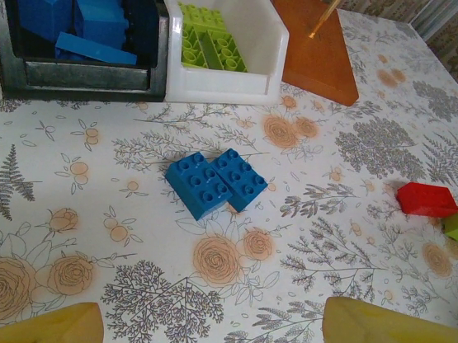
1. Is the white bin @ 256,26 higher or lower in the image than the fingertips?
Higher.
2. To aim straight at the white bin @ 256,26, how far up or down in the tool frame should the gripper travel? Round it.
Up 9 cm.
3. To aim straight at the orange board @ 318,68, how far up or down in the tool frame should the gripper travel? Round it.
Up 4 cm.
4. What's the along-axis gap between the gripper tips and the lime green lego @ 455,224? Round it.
~24 cm.
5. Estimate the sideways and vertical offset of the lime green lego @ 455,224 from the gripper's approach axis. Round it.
Right 28 cm / down 11 cm.
